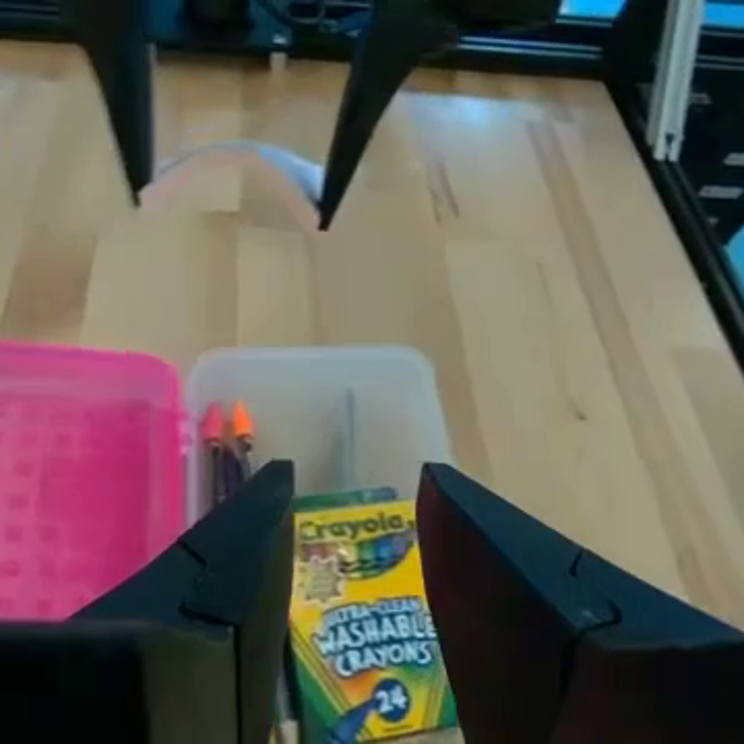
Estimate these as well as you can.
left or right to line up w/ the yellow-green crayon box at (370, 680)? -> right
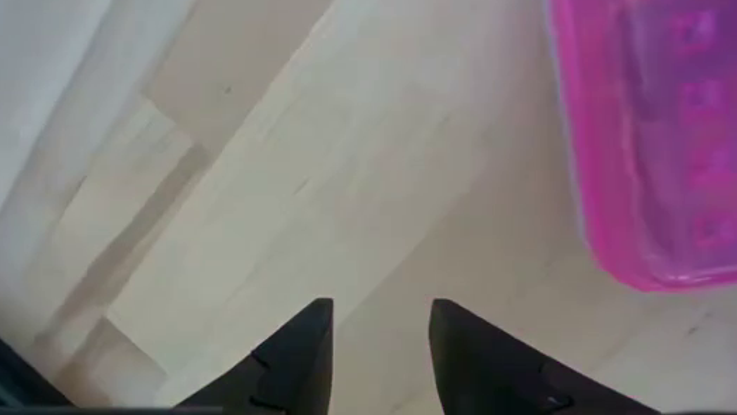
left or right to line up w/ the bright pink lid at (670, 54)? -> right
